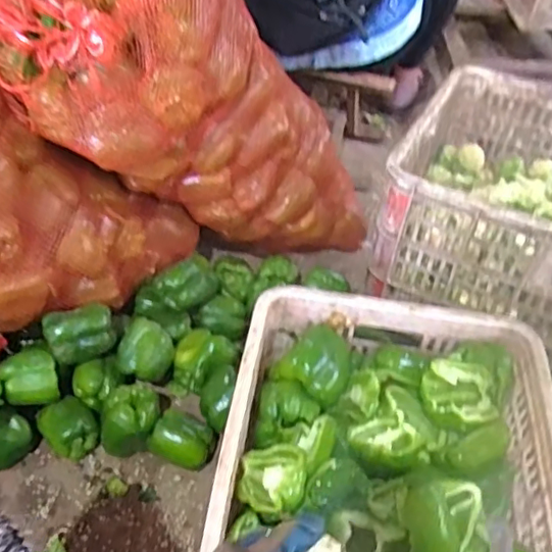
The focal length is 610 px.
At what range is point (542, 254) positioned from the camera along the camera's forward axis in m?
0.777

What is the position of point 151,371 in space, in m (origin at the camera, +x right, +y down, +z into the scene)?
(-0.195, 0.150, 0.933)

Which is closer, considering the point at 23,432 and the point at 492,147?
the point at 23,432

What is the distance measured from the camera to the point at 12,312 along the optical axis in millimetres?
845

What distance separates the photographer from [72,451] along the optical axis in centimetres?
87.6

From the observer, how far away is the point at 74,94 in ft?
2.608

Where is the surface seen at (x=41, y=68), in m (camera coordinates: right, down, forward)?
(-0.304, -0.266, 0.798)

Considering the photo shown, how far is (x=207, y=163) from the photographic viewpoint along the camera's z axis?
975 millimetres

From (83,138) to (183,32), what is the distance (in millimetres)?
188

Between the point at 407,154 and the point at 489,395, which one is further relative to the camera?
the point at 407,154

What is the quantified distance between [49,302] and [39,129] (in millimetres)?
257

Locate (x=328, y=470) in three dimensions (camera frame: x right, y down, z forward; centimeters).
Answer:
(5.8, 21.9, 67.0)

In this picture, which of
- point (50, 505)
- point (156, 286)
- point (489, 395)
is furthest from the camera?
point (156, 286)

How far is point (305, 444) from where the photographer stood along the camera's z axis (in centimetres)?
71.7

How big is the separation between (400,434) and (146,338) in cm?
41.8

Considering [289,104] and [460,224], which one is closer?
[460,224]

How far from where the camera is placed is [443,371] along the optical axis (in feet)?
2.439

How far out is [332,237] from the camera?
1198mm

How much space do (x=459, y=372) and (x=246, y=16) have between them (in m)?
0.603

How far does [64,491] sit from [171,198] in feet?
1.607

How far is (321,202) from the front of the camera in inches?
45.45

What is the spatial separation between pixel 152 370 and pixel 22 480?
0.250 meters

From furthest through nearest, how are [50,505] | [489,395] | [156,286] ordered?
[156,286] > [50,505] > [489,395]
